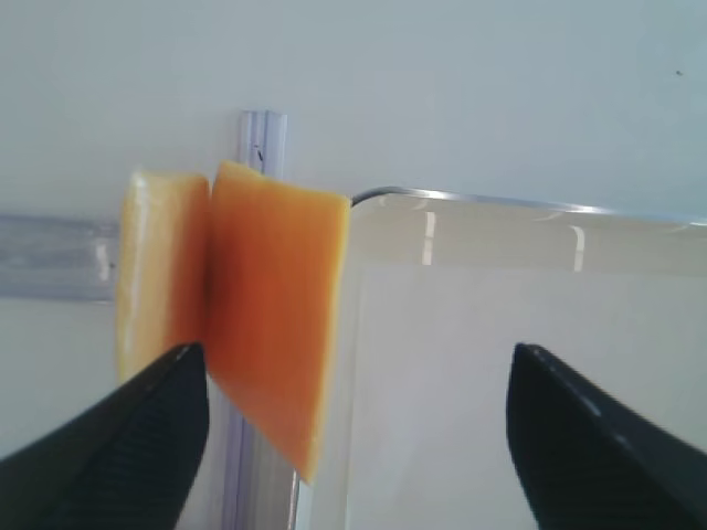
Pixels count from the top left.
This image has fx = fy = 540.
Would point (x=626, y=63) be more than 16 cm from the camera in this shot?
Yep.
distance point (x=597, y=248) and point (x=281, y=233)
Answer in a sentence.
They're about 15.3 cm apart.
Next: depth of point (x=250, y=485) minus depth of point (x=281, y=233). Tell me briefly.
8.5 cm farther.
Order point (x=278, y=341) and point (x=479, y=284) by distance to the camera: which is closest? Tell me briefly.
Point (x=278, y=341).
